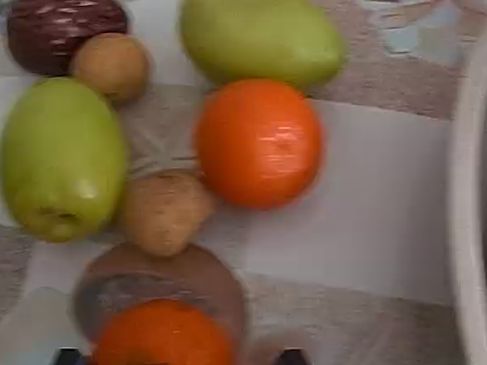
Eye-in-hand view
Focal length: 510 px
The orange at [258, 131] has a width of 0.034 m.
The orange at [258, 131] has a depth from the camera of 0.126 m.
